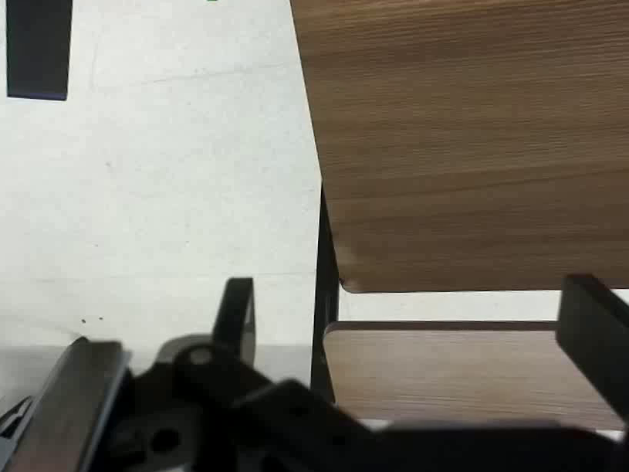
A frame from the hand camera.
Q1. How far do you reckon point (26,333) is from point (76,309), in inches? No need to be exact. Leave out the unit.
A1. 12

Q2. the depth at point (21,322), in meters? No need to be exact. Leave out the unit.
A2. 2.14

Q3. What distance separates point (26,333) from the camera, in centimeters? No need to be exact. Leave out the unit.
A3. 217

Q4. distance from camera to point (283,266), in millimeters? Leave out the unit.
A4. 1748

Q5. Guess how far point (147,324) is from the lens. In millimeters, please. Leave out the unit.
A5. 2000

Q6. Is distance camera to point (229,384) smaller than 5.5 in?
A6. Yes.

